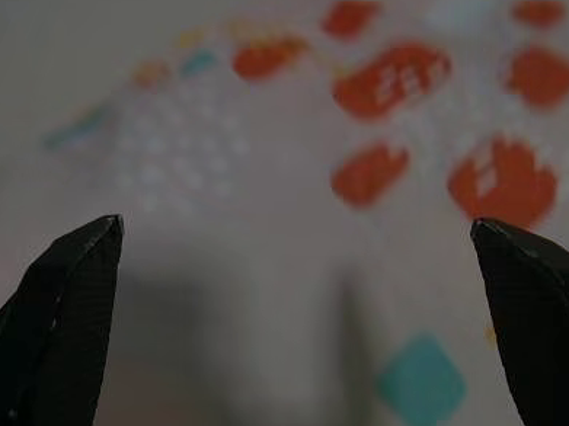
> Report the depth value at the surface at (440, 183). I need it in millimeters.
It's about 215 mm away.
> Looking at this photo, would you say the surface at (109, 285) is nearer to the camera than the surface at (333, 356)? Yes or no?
yes
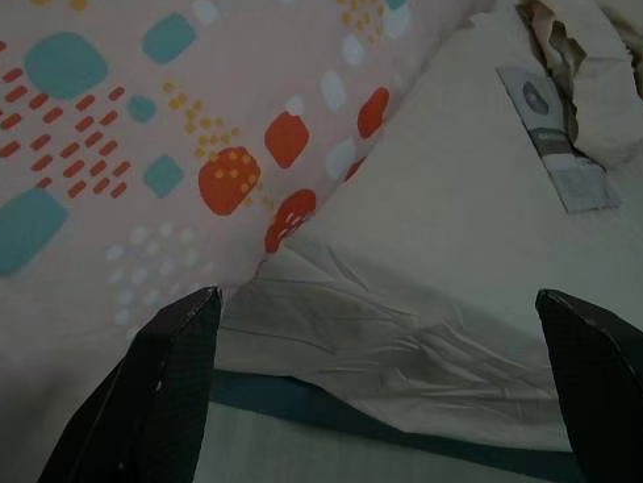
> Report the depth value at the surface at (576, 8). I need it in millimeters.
It's about 740 mm away.
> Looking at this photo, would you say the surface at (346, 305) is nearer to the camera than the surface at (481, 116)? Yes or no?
yes
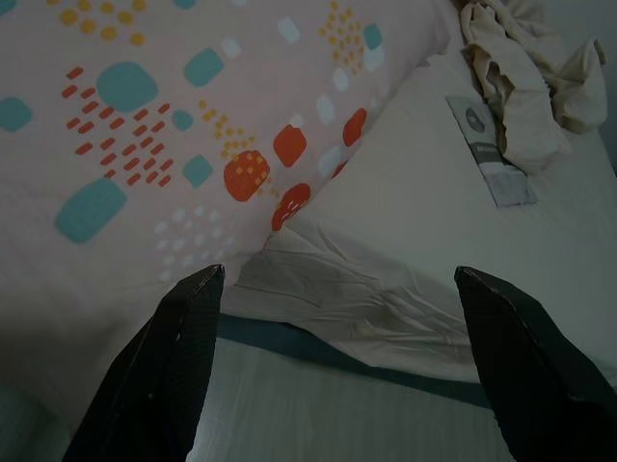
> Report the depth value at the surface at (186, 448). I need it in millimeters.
It's about 78 mm away.
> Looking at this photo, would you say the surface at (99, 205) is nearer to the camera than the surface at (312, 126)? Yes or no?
yes
